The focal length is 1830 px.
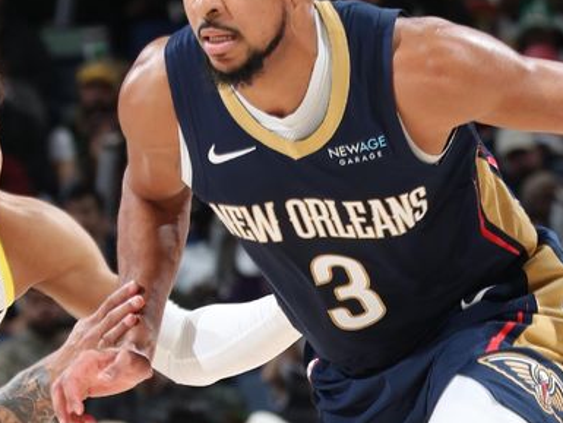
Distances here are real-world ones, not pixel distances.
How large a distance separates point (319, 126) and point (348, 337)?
20.9 inches

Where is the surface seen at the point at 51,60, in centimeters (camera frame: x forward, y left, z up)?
(1088, 135, 89)

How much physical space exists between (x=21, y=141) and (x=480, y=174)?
5.87m

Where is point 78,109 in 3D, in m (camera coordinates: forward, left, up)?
(10.47, 1.15, 0.58)

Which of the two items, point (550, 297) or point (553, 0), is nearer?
point (550, 297)

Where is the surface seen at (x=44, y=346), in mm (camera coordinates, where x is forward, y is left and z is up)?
(8345, 1063, -604)

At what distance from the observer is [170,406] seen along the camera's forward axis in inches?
308

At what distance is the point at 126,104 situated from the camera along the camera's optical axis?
177 inches

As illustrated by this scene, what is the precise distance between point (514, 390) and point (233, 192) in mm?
800

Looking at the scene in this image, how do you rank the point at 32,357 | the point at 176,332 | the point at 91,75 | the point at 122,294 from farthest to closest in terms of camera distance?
the point at 91,75 → the point at 32,357 → the point at 176,332 → the point at 122,294

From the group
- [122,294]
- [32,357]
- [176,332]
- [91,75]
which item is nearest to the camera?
[122,294]

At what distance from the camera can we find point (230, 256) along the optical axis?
929 cm

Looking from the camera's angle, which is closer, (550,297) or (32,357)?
(550,297)

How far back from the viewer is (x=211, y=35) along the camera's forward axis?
414 cm

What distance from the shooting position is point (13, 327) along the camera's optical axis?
8.62 m

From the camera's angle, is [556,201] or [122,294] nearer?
[122,294]

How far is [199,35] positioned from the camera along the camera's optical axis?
4174mm

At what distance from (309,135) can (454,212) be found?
0.40m

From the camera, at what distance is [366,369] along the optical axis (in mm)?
4467

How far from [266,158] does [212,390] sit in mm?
3769

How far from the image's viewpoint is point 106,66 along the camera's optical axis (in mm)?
10321

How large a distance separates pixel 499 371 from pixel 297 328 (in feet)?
2.22

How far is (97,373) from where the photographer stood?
381 centimetres
